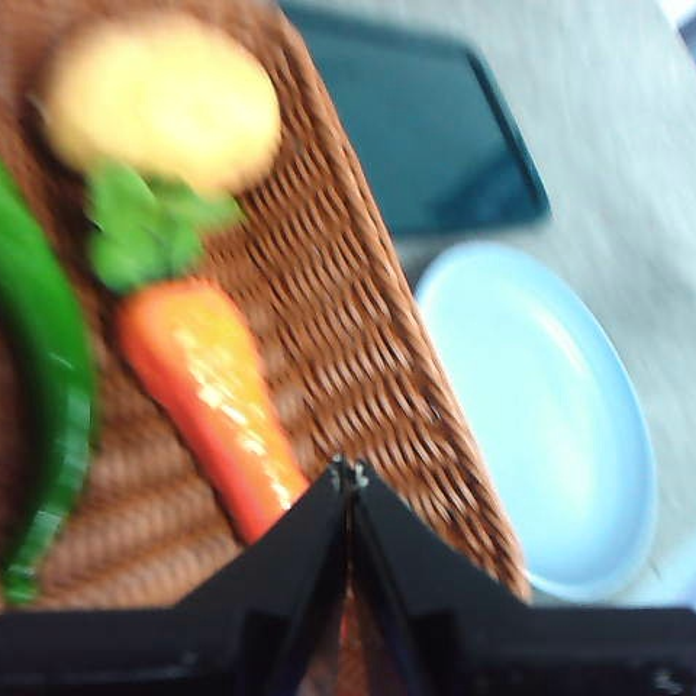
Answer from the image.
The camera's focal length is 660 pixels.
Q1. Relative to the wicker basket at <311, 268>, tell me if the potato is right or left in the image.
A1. Left.

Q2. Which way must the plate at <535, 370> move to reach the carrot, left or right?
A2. Left.

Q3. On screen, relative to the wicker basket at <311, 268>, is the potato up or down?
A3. Up.

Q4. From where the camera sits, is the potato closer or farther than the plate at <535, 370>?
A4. Closer.

